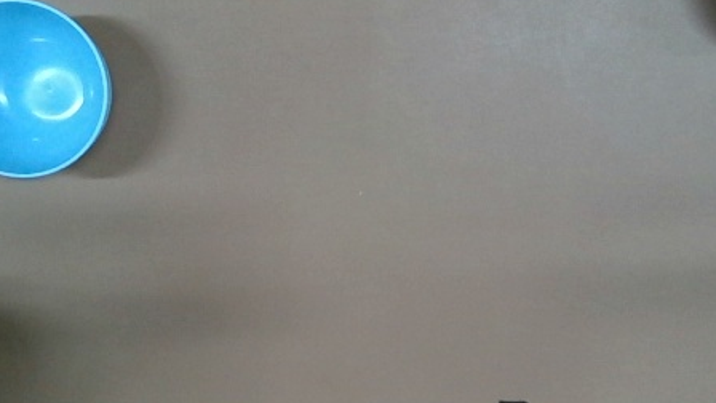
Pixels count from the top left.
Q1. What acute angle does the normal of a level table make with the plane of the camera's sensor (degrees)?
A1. 81 deg.

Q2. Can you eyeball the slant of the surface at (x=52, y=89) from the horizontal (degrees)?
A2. 4 deg.

